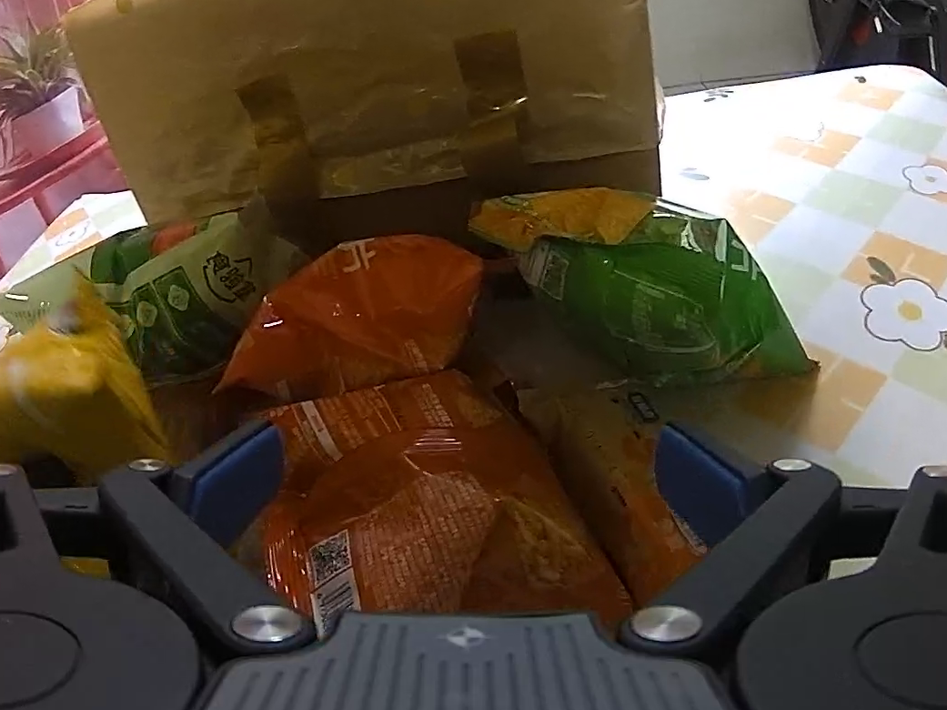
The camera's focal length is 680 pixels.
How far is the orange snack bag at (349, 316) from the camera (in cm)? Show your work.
Actual size ~ 9.7 cm
Opposite edges: (239, 341), (478, 287)
Size in pixels = sqrt((478 - 239)**2 + (341 - 287)**2) = 245 px
Distance from the camera = focal length * actual size / size in pixels = 680 * 9.7 / 245 = 26.9 cm
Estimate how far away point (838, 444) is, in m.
0.254
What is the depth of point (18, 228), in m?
1.013
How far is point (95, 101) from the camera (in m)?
0.334
